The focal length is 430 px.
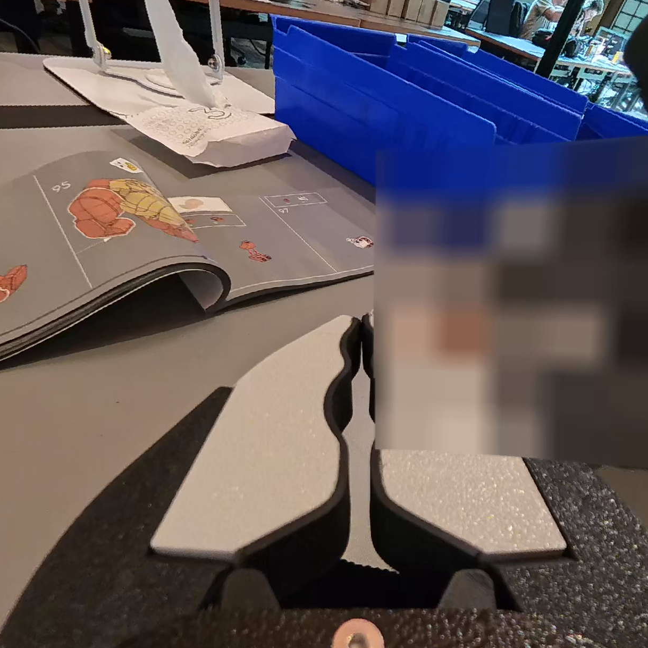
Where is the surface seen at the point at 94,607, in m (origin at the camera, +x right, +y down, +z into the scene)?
(-0.029, 0.038, 0.057)

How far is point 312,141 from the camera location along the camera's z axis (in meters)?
0.502

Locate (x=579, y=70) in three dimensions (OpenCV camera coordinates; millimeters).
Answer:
(2619, -2525, 4287)

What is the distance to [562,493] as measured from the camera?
66mm

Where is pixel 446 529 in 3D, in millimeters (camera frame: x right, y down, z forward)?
(19, 32, 62)

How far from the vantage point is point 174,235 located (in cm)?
24.8

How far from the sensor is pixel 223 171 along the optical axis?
414 millimetres

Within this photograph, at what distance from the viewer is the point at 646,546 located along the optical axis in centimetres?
5.7

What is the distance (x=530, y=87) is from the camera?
2.632 feet

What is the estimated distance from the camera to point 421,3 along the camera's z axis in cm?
274.9

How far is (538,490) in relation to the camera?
0.219ft

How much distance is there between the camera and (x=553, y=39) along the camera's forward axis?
1342mm
